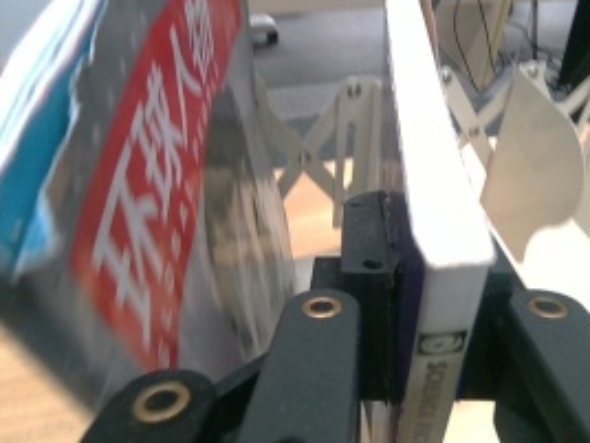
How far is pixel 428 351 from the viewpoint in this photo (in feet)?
0.220

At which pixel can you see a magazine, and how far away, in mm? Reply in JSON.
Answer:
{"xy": [146, 175], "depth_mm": 101}

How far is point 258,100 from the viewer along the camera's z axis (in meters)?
0.259

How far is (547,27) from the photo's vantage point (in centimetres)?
177.5

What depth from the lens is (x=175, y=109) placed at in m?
0.123

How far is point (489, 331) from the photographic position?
0.075 m

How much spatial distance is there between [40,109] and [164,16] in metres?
0.064

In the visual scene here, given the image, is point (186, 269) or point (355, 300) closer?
point (355, 300)

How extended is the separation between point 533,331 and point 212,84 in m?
0.131

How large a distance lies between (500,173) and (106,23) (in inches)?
13.36

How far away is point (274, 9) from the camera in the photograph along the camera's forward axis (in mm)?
1432

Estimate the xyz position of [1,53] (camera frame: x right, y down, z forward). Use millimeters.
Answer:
(-791, -456, 1385)

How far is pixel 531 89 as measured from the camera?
12.02 inches

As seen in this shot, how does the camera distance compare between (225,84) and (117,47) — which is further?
(225,84)

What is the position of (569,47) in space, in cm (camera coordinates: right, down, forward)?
(90.5, -57.6, 145.7)

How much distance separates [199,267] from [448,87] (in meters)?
0.249

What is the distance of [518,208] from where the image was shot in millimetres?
349

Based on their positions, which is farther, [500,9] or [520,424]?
[500,9]
